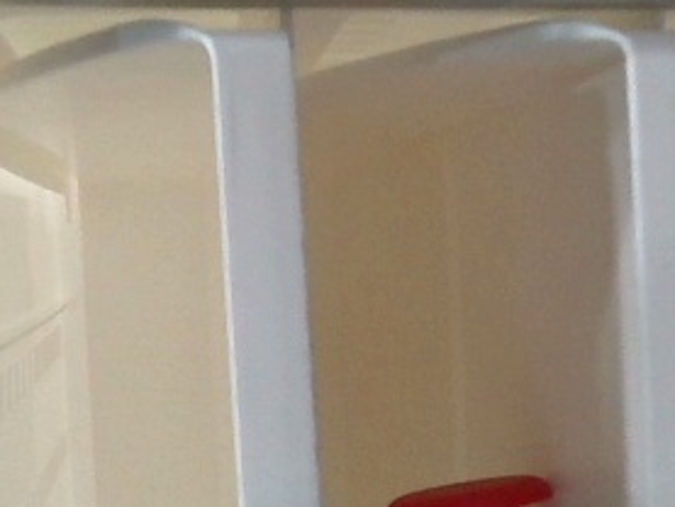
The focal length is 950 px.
1. Pick the nearer of the point at <537, 198> and the point at <664, 352>.
The point at <664, 352>
2. Pick the nearer of the point at <473, 447> and the point at <520, 113>.
The point at <520, 113>
3. Pick the nearer of the point at <573, 320> and the point at <176, 120>.
The point at <573, 320>
4. Determine the distance from the point at <573, 320> to the point at <520, 113>.
5.2 centimeters
5. How far is it from the point at <176, 120> over to the point at <473, 447>?
12.9 centimeters
